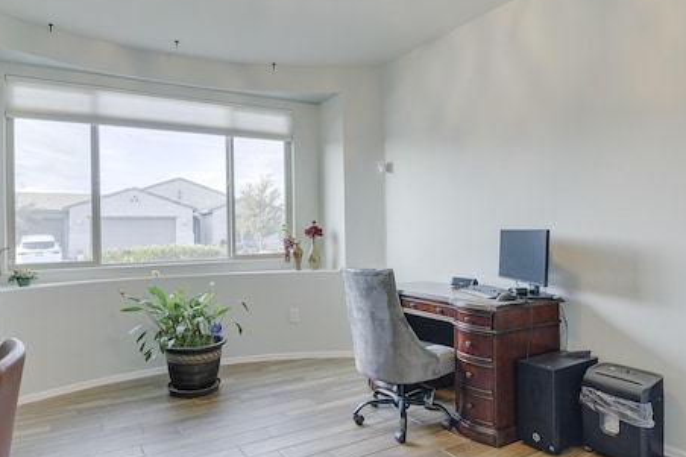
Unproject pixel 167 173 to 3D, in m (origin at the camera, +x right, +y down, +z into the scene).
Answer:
(-1.69, -0.53, 4.42)

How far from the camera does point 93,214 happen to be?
406 cm

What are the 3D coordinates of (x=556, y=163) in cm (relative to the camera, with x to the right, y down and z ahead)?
(143, -44, 309)

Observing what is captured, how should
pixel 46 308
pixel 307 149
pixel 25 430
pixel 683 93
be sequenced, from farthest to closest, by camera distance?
pixel 307 149 > pixel 46 308 > pixel 25 430 > pixel 683 93

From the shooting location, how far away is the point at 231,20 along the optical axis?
351 centimetres

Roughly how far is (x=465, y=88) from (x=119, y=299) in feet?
11.1

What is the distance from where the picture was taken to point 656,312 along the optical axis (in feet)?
8.47

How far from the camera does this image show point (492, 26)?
11.4ft

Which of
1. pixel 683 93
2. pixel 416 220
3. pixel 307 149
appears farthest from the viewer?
pixel 307 149

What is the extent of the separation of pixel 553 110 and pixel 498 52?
681mm

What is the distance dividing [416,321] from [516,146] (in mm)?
1595

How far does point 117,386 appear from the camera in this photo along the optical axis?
3.77m

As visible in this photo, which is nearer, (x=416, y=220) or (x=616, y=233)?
(x=616, y=233)

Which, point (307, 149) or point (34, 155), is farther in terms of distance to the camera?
point (307, 149)

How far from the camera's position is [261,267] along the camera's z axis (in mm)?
4828

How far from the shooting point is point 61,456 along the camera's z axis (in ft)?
8.56

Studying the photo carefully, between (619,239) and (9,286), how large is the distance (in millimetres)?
4362

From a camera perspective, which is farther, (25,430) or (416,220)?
(416,220)

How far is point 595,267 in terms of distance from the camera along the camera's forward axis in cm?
286

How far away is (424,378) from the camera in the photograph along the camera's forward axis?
9.34ft

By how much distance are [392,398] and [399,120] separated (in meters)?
2.58

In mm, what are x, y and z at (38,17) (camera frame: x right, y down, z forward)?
(-2268, -1572, 3401)

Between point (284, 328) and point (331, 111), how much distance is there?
7.51 ft
